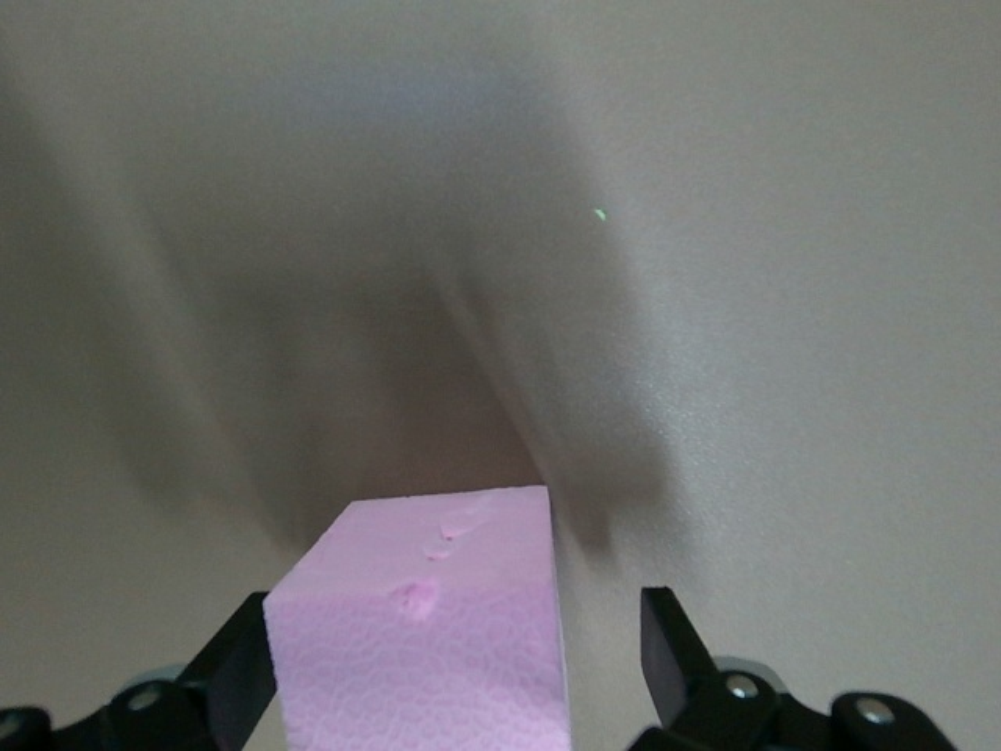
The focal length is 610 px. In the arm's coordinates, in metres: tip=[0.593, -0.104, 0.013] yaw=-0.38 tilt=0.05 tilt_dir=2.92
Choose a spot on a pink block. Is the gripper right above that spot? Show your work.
Pink block: at (418, 625)
Where the gripper would land: (464, 598)
Offset right in the picture ≈ -0.004 m
Offset up in the picture ≈ 0.017 m, ignoring height (the point only appears below the landing spot because of the viewpoint)
Picture right, in the arm's axes = (cos(yaw), sin(yaw)) = (cos(-0.38), sin(-0.38)) = (0.929, -0.371)
Picture up, in the arm's axes = (-sin(yaw), cos(yaw)) = (0.371, 0.929)
Move = offset right × picture right + offset up × picture up = -0.004 × (0.929, -0.371) + 0.017 × (0.371, 0.929) = (0.003, 0.017) m
Goal = tip + move = (0.593, -0.104) + (0.003, 0.017) = (0.596, -0.087) m
Distance to move = √(0.003² + 0.017²) = 0.017 m
Lined up (within 0.02 m)? 0.017 < 0.02, so yes
